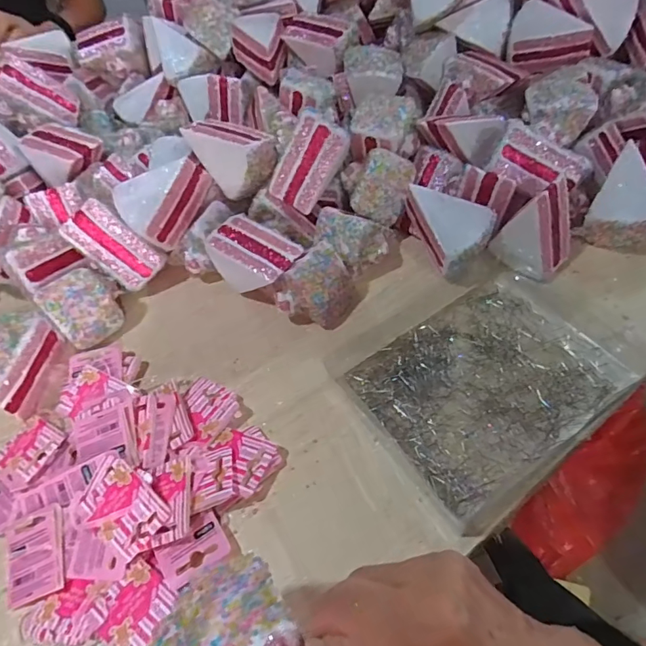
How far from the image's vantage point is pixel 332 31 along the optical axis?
24.25 inches

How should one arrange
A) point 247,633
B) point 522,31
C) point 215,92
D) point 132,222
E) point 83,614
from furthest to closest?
point 215,92 → point 522,31 → point 132,222 → point 83,614 → point 247,633

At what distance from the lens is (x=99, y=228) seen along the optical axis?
493 mm

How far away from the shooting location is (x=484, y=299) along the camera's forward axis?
45.7 centimetres

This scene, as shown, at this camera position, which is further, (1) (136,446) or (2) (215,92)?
(2) (215,92)

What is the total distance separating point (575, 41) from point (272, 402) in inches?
22.14

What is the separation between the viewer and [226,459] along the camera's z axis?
375 millimetres

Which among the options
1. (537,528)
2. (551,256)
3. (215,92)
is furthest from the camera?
(537,528)

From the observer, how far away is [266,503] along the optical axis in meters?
0.36

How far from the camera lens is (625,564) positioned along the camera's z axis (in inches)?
44.57

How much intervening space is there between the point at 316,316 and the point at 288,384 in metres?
0.07

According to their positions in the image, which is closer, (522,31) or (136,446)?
(136,446)

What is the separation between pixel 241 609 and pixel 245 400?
0.698 ft

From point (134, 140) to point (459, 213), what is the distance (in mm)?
437

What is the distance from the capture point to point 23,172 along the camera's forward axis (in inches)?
23.39

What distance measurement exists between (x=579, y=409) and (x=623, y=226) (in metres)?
0.20

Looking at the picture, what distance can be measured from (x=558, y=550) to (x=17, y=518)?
0.98 m

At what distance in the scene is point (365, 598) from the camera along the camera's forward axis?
7.61 inches

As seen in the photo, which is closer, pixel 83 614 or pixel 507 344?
pixel 83 614

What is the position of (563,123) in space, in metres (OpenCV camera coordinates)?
(0.258, -0.212, 0.496)

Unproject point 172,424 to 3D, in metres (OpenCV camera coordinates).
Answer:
(-0.122, 0.085, 0.401)

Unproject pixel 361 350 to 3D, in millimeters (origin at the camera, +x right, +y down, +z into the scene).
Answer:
(38, 26, 446)

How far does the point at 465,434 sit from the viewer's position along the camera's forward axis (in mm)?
367
